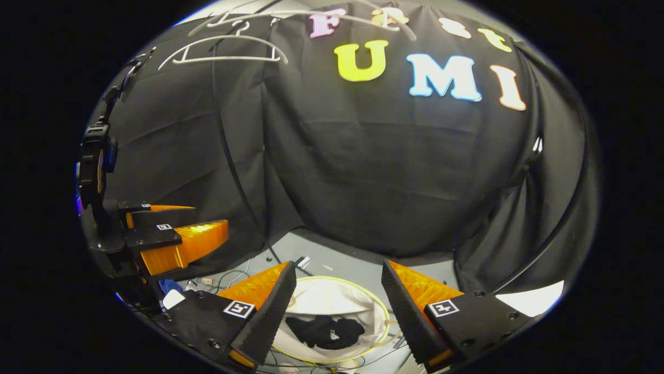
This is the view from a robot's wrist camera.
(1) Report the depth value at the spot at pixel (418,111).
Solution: About 66.6 cm from the camera.
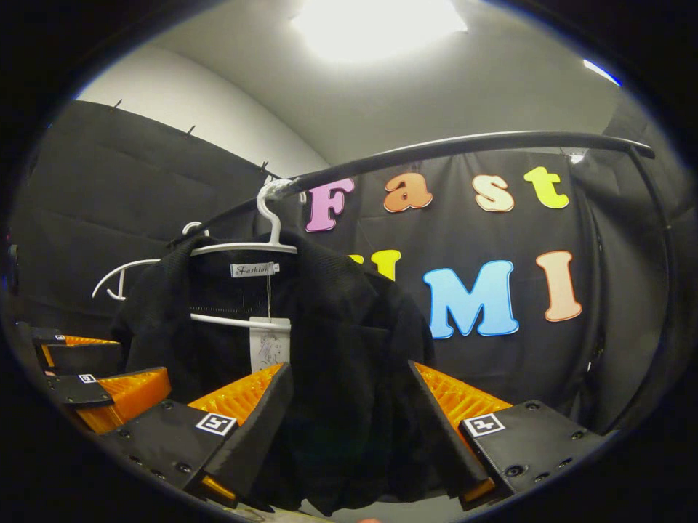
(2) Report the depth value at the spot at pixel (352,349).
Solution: About 23.4 cm from the camera.
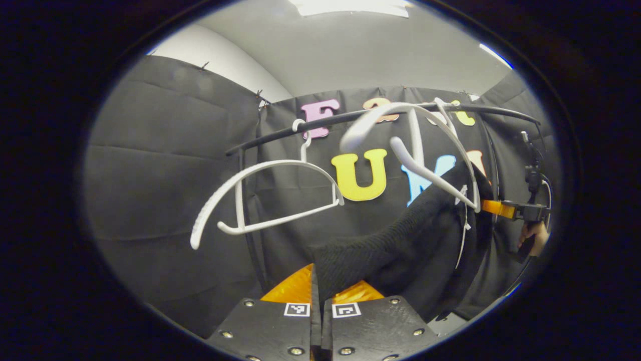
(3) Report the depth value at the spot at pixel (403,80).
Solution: About 178.3 cm from the camera.
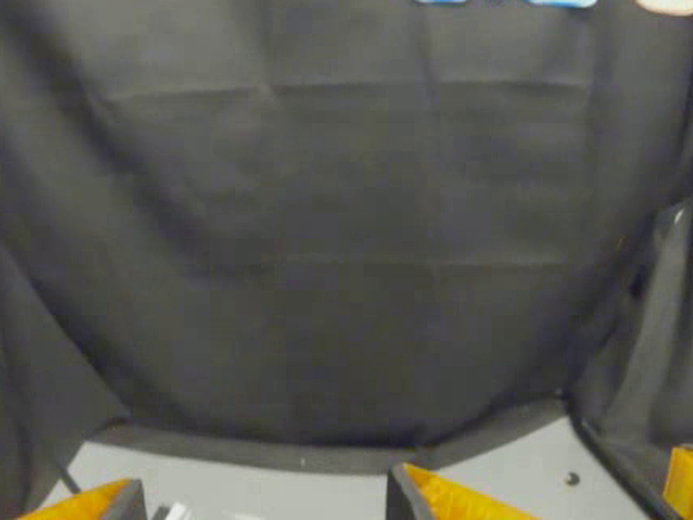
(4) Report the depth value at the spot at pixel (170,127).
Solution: About 77.3 cm from the camera.
